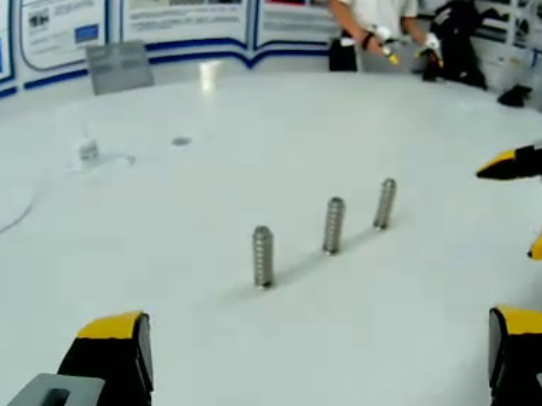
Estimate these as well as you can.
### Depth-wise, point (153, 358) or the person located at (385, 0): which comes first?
point (153, 358)

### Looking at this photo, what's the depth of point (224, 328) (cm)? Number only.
21.3

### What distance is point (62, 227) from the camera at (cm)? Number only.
30.2

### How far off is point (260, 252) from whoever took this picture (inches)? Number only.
8.9

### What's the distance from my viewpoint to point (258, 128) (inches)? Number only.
22.6

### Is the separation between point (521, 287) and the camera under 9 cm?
no

